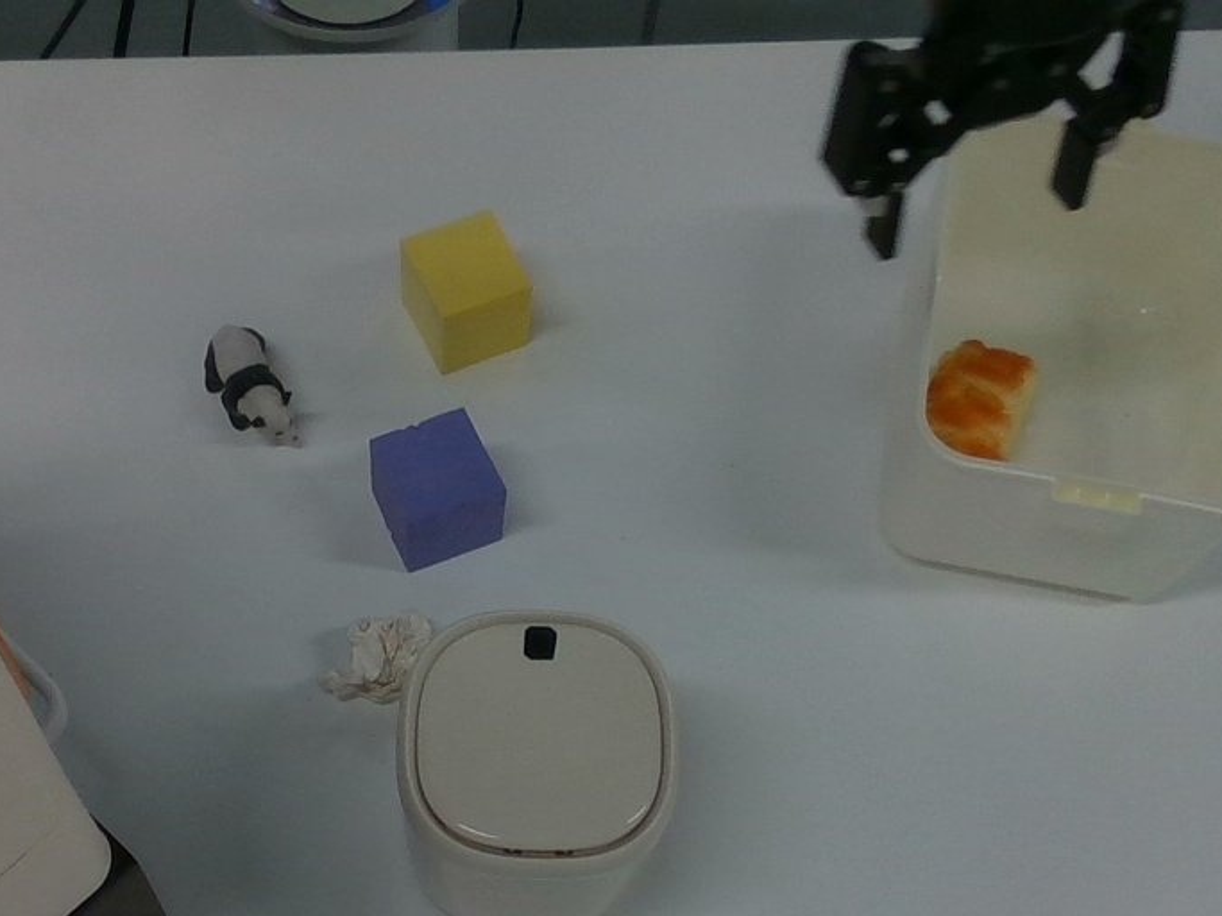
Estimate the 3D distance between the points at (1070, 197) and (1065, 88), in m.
0.073
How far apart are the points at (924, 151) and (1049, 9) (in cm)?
8.0
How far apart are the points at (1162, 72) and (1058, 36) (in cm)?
9.4
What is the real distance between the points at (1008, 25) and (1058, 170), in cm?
13.5
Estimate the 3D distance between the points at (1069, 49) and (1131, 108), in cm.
5.8
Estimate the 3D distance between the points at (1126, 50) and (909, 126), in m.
0.101
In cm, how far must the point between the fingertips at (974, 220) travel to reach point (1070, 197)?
4.4
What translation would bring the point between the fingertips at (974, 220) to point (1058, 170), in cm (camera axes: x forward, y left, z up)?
0.0, -3.9, 2.3
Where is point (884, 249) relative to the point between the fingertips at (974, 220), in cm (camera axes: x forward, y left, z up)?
-1.5, 4.6, -1.7
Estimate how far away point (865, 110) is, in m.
0.664
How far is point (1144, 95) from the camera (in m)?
0.698
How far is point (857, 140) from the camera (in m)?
0.673
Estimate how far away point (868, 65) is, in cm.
65.6
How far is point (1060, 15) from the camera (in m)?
0.621
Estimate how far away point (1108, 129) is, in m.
0.707
